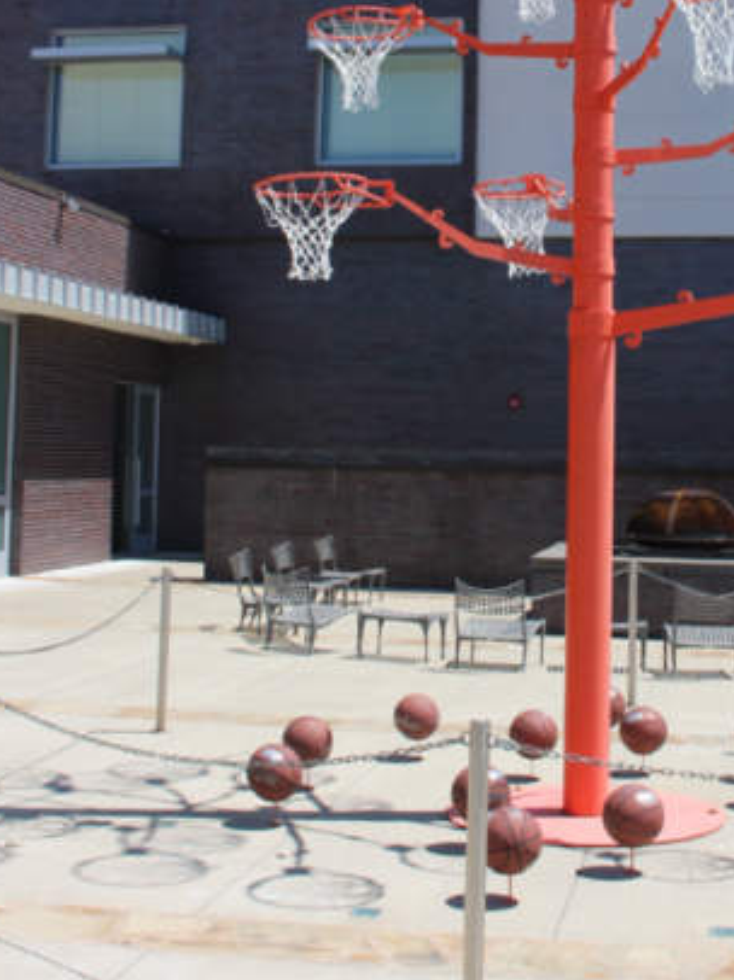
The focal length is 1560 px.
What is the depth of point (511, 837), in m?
7.777
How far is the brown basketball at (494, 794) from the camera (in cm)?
896.1
